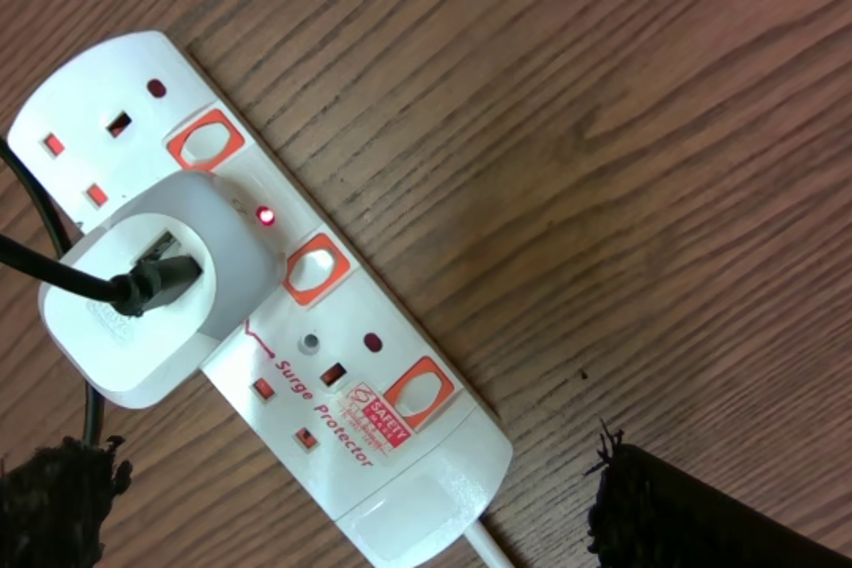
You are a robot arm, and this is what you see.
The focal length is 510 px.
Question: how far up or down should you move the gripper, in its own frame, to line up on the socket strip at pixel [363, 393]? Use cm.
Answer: down: 3.3cm

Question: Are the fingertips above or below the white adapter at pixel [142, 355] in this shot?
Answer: below

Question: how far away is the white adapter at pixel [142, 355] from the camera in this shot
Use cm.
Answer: 14.0cm

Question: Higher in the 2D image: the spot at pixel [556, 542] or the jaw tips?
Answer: the jaw tips

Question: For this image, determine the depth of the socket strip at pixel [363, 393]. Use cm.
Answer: 17.0cm

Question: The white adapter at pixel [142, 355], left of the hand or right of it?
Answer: left

